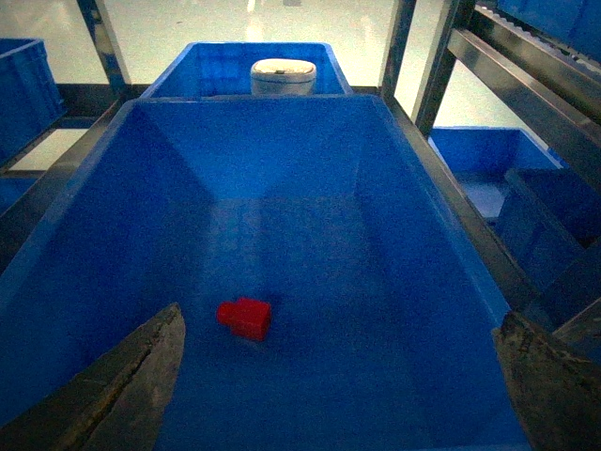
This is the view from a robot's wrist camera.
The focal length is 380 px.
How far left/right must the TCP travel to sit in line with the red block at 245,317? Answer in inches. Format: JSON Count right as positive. {"right_in": -3.2}
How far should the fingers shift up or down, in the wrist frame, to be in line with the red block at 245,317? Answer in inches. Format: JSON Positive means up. {"up_in": -8.5}
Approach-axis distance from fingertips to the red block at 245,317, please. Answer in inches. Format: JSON {"estimate_in": 9.0}
